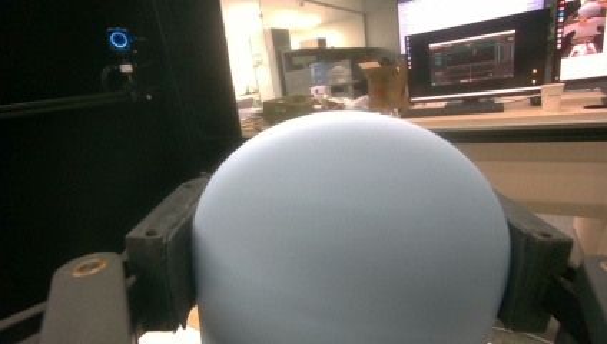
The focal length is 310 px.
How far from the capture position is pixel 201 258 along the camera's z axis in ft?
0.245

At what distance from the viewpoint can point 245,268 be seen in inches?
2.67

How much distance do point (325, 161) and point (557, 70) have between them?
1.832m

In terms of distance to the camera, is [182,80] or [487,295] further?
[182,80]

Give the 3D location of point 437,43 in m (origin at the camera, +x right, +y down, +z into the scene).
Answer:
(0.691, -0.659, 1.592)

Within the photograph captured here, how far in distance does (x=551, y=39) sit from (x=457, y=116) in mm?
554

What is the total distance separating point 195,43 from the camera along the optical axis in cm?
125.9

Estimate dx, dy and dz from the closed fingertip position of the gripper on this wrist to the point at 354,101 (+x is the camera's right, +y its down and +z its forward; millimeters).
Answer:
(290, -418, 1700)

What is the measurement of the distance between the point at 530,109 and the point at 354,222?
1.576m

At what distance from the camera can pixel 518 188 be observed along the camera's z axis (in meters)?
1.384

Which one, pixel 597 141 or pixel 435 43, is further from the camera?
pixel 435 43

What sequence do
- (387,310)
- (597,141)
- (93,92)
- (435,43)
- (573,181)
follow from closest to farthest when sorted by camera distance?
1. (387,310)
2. (597,141)
3. (93,92)
4. (573,181)
5. (435,43)

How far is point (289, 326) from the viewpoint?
0.066 meters

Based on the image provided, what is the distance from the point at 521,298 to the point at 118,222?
4.611 feet

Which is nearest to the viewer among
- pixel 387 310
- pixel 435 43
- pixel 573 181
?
pixel 387 310

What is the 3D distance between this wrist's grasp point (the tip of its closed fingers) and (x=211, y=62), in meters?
1.315

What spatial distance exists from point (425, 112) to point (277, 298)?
1641 millimetres

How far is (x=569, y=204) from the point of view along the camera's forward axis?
1322 mm

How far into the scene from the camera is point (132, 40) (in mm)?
1168

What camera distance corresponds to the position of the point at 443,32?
1.561 m

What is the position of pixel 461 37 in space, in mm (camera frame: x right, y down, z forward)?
(788, -665, 1535)

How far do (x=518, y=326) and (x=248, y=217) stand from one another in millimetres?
67

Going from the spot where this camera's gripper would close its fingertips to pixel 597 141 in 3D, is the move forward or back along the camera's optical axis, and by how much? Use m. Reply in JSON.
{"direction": "forward", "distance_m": 0.647}

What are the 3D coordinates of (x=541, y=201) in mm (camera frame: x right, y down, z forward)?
(1056, 130, 1365)

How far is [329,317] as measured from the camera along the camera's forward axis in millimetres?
64

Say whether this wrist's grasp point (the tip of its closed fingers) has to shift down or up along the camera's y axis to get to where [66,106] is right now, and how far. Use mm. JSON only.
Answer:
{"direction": "up", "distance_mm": 226}

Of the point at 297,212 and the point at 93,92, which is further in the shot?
the point at 93,92
